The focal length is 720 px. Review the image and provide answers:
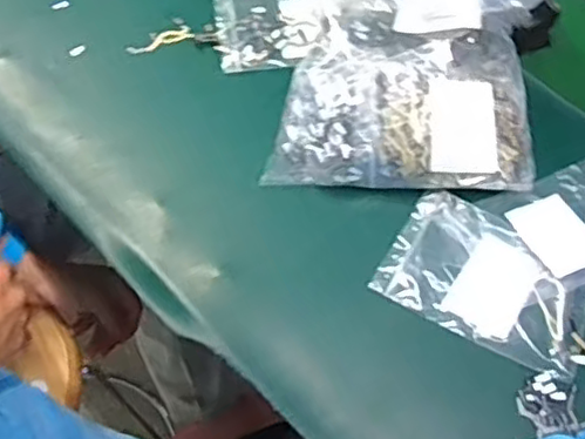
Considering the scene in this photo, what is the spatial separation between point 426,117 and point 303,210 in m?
0.118

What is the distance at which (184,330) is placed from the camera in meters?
0.510

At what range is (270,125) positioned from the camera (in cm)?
59.1

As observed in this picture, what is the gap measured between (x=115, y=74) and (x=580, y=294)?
418 mm

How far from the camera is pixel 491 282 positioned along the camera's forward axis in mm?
498

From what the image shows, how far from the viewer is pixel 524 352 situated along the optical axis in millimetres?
471

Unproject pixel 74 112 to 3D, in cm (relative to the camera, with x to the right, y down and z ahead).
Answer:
(-17.3, -8.7, 60.9)

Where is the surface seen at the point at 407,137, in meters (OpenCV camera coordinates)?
(0.085, -0.060, 0.520)

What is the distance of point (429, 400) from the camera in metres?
0.470

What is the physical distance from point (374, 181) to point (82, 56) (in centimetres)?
28.4

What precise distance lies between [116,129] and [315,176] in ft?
0.555

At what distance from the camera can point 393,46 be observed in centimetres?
59.4

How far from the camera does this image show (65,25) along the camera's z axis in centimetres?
66.5

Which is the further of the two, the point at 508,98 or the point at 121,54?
the point at 121,54

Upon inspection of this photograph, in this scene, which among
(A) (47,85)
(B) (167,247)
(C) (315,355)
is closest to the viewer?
(C) (315,355)

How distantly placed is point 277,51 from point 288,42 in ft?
0.045

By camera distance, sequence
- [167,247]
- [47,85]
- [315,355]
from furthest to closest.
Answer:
[47,85], [167,247], [315,355]

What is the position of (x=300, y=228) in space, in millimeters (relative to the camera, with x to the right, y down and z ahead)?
(8, 6, 545)

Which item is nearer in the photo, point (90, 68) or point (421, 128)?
point (421, 128)

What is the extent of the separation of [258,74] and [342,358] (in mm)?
257

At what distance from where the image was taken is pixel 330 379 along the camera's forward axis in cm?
48.1

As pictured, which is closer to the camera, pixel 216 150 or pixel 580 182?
pixel 580 182

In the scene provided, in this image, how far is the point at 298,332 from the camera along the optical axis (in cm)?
50.1
